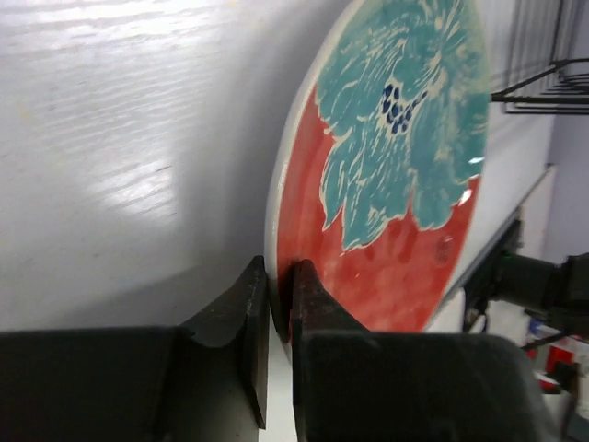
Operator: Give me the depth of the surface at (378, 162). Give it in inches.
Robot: 6.8 inches
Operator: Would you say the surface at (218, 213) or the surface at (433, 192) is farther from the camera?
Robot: The surface at (433, 192)
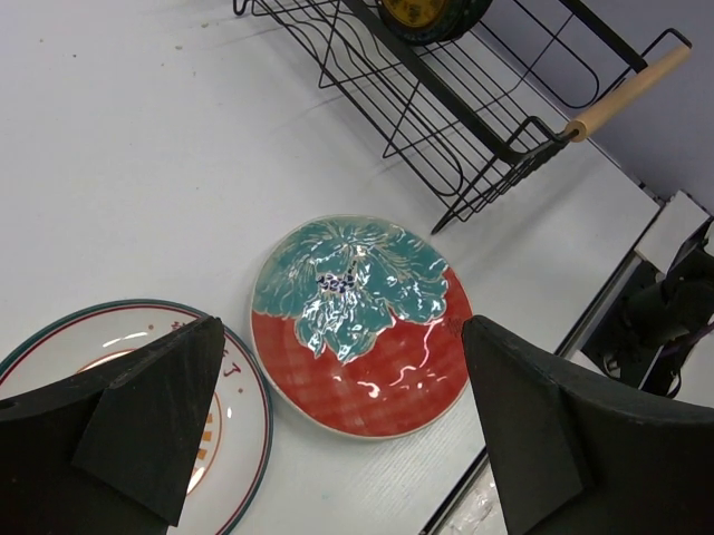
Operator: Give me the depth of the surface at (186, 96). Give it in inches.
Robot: 18.6 inches
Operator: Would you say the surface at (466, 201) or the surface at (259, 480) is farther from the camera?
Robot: The surface at (466, 201)
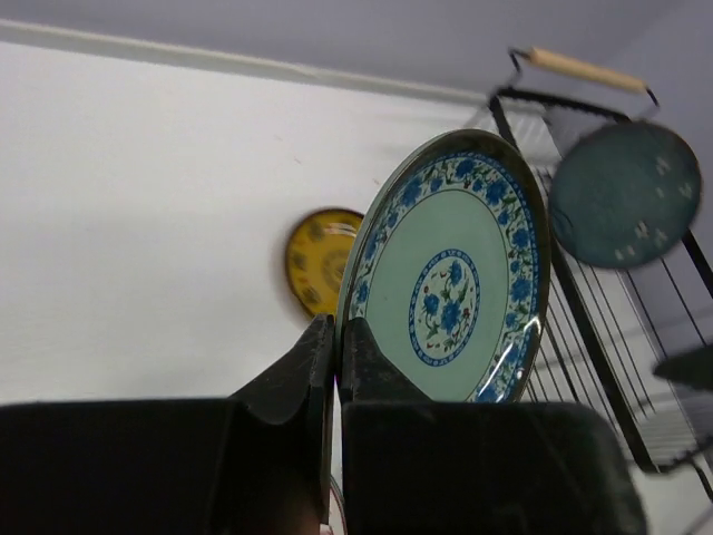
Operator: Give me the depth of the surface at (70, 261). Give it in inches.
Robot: 14.1 inches
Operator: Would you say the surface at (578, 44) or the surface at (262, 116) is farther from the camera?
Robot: The surface at (578, 44)
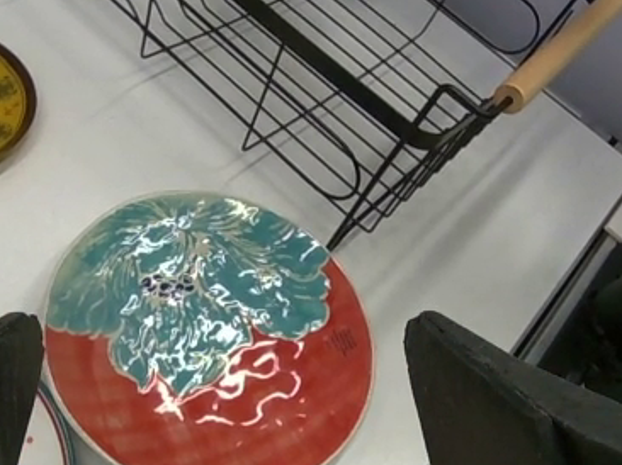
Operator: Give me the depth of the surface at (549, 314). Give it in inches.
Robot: 22.5 inches
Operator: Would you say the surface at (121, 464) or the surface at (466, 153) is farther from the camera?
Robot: The surface at (466, 153)
